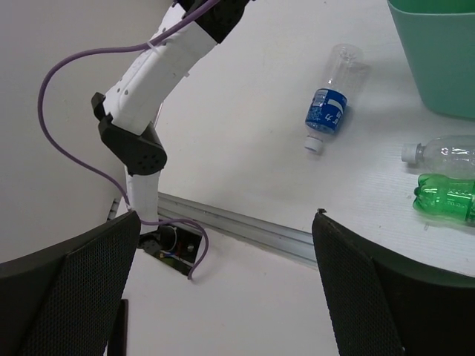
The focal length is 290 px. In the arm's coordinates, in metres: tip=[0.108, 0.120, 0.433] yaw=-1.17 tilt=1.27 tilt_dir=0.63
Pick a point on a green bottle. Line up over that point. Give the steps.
Green bottle: pixel (449, 199)
Going straight down, the gripper lands at: (385, 257)
Gap right in the image ~ 0.102 m
Gap up in the image ~ 0.073 m
Image right, in the arm's axes = (cos(yaw), sin(yaw)) = (cos(-1.17), sin(-1.17)) = (0.390, -0.921)
Image up, in the arm's axes = (-sin(yaw), cos(yaw)) = (0.921, 0.390)
Move = gap right * image right + gap up * image up = 0.102 * (0.390, -0.921) + 0.073 * (0.921, 0.390) = (0.107, -0.065) m
Target = tip + move = (0.108, 0.120) + (0.107, -0.065) = (0.215, 0.055) m
Length of the move = sqrt(0.107**2 + (-0.065)**2) = 0.125 m
Lined up before moving (within 0.02 m)? 0.125 >= 0.02, so no
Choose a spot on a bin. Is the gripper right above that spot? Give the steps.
Bin: pixel (438, 52)
Going straight down, the gripper lands at: (385, 257)
Gap right in the image ~ 0.118 m
Gap up in the image ~ 0.214 m
Image right, in the arm's axes = (cos(yaw), sin(yaw)) = (cos(-1.17), sin(-1.17)) = (0.390, -0.921)
Image up, in the arm's axes = (-sin(yaw), cos(yaw)) = (0.921, 0.390)
Move = gap right * image right + gap up * image up = 0.118 * (0.390, -0.921) + 0.214 * (0.921, 0.390) = (0.243, -0.025) m
Target = tip + move = (0.108, 0.120) + (0.243, -0.025) = (0.351, 0.095) m
Length of the move = sqrt(0.243**2 + (-0.025)**2) = 0.244 m
Lined up (within 0.02 m)? 0.244 >= 0.02, so no
